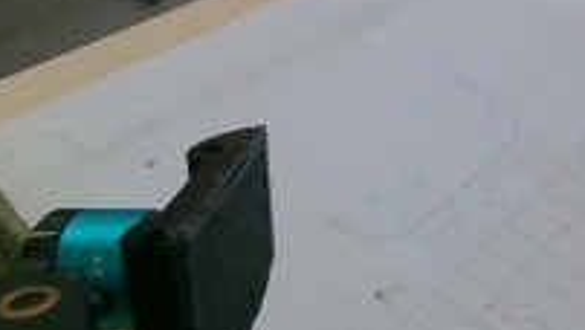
Question: What's the distance from my viewpoint to the point at (482, 273) (centimetres)? Just the number.
Answer: 30.0

Question: Distance of the point at (221, 102) from the lens (centimetres)? Just the number.
Answer: 40.9

Question: What's the camera's distance to the point at (169, 230) (centimetres)? Just the number.
Answer: 7.3

Question: What's the camera depth reading for the point at (157, 85) (centimetres)? Just the number.
Answer: 42.6

Question: Report the depth value at the point at (583, 73). (in centimetres) Just the number.
Answer: 41.3

Question: depth from camera for the point at (569, 186)
(in centimetres) Just the number.
Answer: 33.7

Question: Calculate the distance from the point at (221, 102) to the point at (157, 85). (in centimetres) Just the number.
Answer: 4.7

